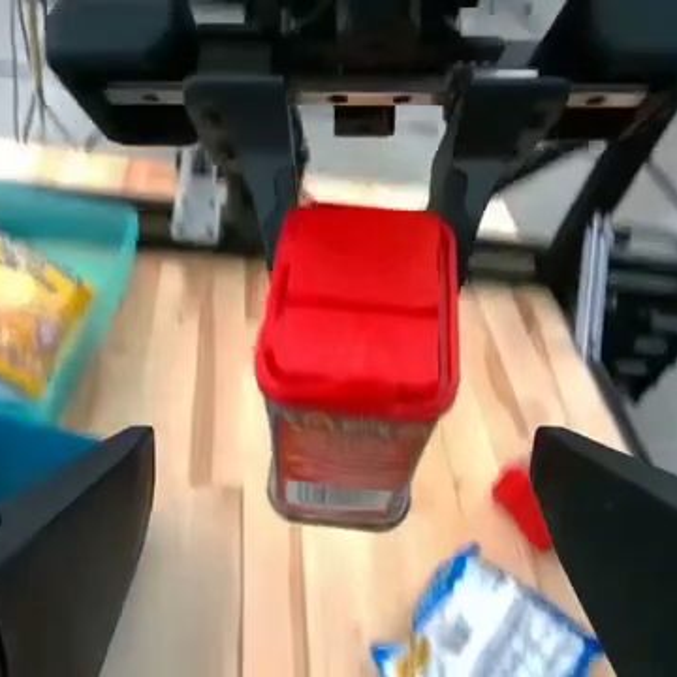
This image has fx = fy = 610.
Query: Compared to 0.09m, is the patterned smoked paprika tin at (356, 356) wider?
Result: no
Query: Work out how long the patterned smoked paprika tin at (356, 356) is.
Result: about 0.096m
